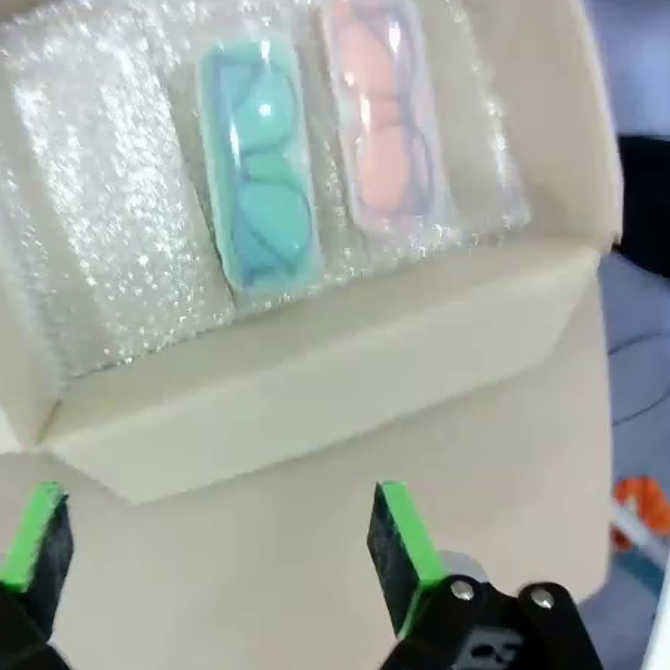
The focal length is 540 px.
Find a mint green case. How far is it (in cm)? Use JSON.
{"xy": [250, 77], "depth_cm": 28.0}
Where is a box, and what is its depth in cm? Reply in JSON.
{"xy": [269, 389], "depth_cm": 28.4}
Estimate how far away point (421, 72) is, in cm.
28.4
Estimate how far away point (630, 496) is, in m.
1.59
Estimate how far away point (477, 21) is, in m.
0.30
